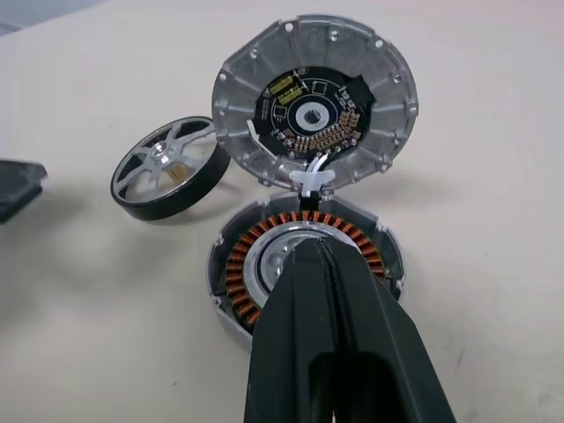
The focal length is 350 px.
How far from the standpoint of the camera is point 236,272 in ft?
0.559

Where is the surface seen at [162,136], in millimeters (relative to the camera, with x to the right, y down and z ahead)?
(-85, -56, 256)

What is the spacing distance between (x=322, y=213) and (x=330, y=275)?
0.117 metres

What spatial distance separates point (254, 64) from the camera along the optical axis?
0.141 m

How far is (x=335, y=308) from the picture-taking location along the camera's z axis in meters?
0.068

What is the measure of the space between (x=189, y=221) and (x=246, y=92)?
0.343 feet

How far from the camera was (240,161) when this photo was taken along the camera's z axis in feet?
0.586

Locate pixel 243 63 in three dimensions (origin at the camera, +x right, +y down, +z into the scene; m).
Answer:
(-0.014, -0.060, 0.141)

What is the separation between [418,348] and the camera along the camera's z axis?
62mm

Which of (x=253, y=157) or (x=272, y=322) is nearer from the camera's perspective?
(x=272, y=322)

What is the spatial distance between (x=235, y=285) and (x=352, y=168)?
0.083 metres

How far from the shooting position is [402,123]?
15.8 centimetres

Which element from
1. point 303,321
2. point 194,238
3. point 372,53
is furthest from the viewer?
point 194,238

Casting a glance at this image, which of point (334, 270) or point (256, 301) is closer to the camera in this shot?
point (334, 270)

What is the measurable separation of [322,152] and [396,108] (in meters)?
0.042

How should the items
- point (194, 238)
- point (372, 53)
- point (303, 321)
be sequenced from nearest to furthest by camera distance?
point (303, 321), point (372, 53), point (194, 238)

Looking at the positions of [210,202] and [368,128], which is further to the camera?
[210,202]

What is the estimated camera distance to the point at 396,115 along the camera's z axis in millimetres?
155

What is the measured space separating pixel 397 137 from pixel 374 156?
0.050 ft

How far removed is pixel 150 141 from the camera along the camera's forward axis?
9.98 inches

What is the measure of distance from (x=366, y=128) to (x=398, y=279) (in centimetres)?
7.2

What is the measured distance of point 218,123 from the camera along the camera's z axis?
16.3 cm

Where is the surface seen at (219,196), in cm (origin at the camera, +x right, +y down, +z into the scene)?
(-3.9, -1.0, 23.8)
